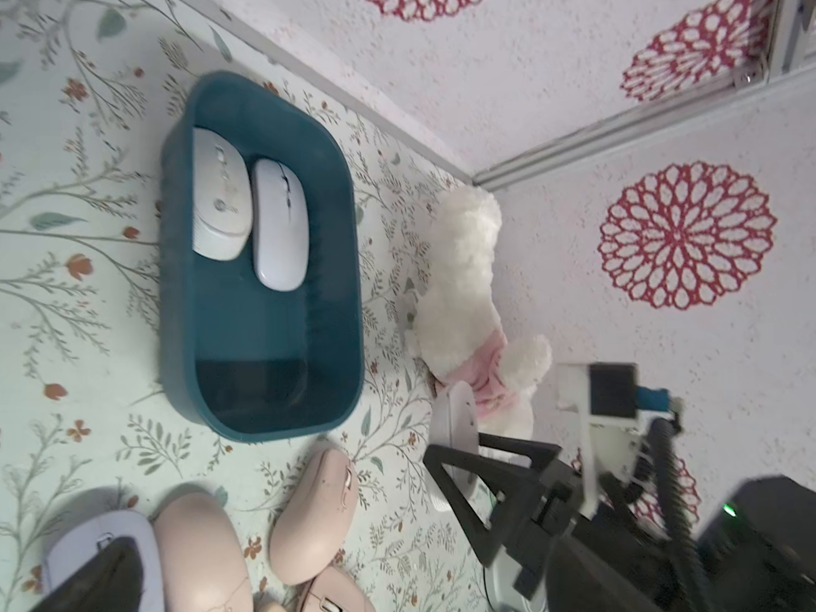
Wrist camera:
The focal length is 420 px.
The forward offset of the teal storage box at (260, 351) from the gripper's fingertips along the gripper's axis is 24 cm.
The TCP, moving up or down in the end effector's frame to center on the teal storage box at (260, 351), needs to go 9 cm down.
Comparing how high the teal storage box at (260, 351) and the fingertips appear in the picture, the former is higher.
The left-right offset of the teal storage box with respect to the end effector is 8 cm to the left.
